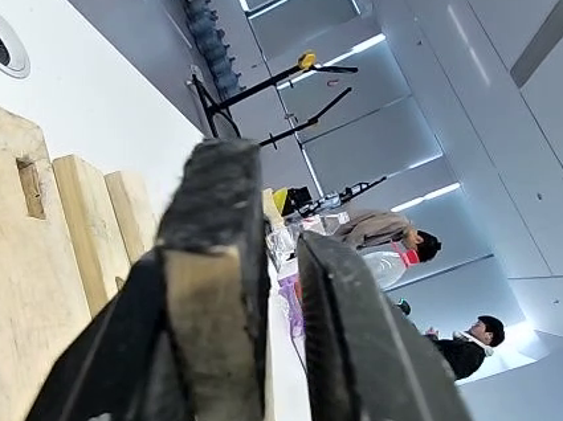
Along the viewing direction, how far away is the leg at x=221, y=388 in meters? Answer in JSON.
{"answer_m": 0.070}
how far away is the point at x=338, y=311 from the camera in this shot
[meters] Answer in JSON.
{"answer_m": 0.063}
